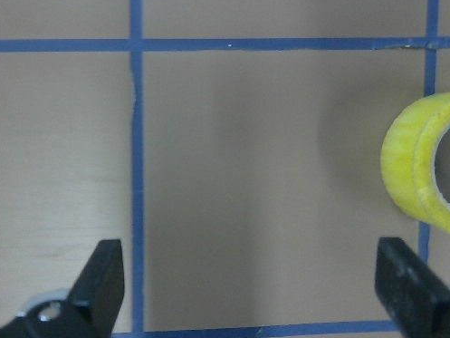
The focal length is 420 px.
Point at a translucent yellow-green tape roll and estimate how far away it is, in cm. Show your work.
Pixel: (413, 138)
Edge pixels: (440, 93), (440, 227)
Apparent size = 227 - 93 = 134 px
Actual size ~ 10.2 cm
Depth = focal length * actual size / apparent size = 420 * 10.2 / 134 = 32.0 cm
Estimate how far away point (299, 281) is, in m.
0.356
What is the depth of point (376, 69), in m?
0.352
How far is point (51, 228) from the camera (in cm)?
34.2
